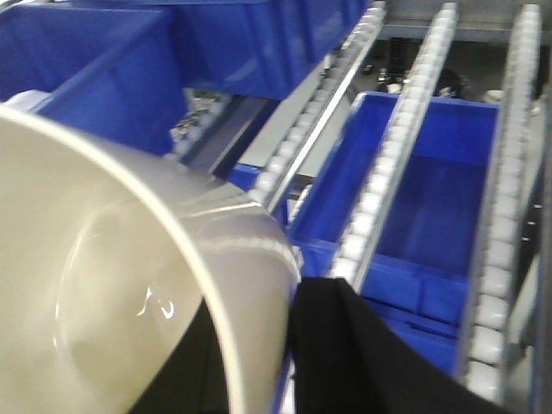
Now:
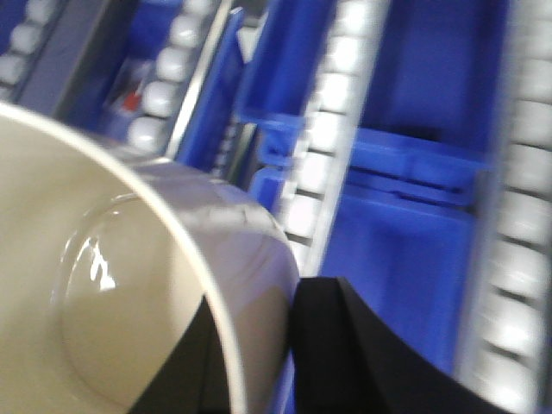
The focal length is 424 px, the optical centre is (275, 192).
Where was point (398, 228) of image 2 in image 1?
hidden
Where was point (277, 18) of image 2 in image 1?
[317, 190]
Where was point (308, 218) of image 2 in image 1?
hidden
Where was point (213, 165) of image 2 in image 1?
hidden
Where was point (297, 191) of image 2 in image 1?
hidden
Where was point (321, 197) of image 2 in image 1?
hidden
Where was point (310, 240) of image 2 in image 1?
hidden
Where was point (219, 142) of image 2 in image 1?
hidden
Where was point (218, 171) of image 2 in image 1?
hidden
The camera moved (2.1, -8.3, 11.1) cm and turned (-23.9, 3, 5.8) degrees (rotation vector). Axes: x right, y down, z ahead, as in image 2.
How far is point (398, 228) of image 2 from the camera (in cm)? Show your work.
Same point in image 1: hidden, so can't triangulate
Depth by eye: about 77.3 cm
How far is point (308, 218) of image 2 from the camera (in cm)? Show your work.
Same point in image 1: hidden, so can't triangulate
Depth by eye: about 32.7 cm
